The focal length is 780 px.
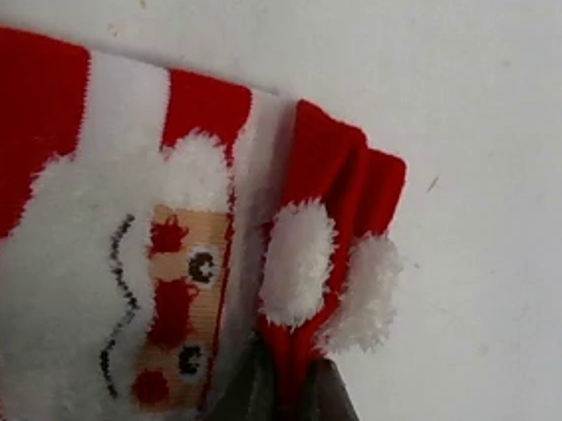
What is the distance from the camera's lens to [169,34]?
0.137 meters

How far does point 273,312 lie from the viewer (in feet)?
0.452

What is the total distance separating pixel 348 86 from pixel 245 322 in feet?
0.179

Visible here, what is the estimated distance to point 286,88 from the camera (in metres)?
0.154

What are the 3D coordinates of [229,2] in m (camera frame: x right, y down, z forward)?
(-0.009, -0.037, 0.144)

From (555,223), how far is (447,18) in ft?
0.237

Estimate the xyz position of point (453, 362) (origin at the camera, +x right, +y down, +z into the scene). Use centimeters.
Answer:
(4.5, 3.9, 19.6)

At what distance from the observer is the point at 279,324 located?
0.138m

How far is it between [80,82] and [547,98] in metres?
0.137

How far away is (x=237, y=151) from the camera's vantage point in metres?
0.139

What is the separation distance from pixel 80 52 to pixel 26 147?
0.017 meters

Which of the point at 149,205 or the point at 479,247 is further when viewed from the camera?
the point at 479,247

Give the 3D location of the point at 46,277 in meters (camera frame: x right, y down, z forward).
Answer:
(-0.035, 0.010, 0.117)

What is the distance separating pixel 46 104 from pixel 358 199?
0.058 meters

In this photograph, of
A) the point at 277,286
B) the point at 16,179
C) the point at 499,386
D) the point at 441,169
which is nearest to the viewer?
the point at 16,179

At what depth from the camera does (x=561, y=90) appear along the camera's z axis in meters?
0.213

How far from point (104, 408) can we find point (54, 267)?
0.080 ft

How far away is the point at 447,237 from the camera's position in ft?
0.620

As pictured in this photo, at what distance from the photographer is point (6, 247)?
0.111 metres

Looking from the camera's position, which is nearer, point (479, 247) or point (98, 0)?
point (98, 0)

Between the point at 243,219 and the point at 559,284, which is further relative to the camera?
the point at 559,284

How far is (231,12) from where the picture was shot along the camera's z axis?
145 millimetres

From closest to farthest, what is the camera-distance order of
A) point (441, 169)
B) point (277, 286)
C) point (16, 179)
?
point (16, 179)
point (277, 286)
point (441, 169)
